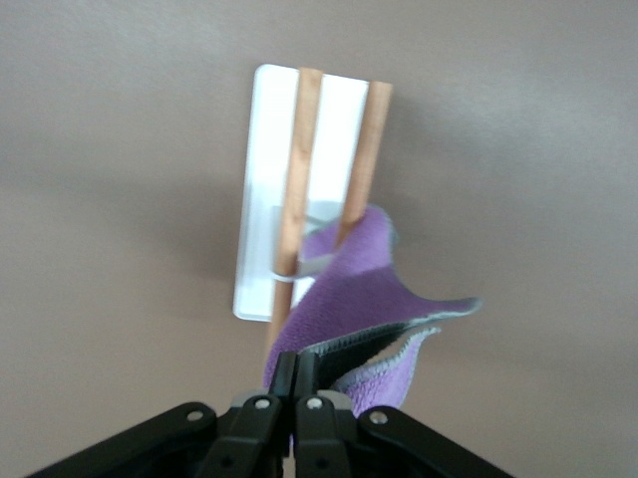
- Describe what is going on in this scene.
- A black gripper is at a purple cloth with pale edging, which is draped by some wooden rods. Behind the rods is a flat white piece with rounded corners, and the background is a plain, brownish-grey surface.
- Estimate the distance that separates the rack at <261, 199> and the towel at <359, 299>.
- 17.8 centimeters
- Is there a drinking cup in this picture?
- No, there isn't one.
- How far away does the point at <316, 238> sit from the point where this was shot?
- 34.9 centimeters
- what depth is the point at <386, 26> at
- 30.7 centimeters
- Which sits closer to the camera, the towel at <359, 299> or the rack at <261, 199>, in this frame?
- the towel
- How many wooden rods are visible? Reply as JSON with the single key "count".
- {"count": 2}
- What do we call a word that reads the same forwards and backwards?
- It is called a palindrome.
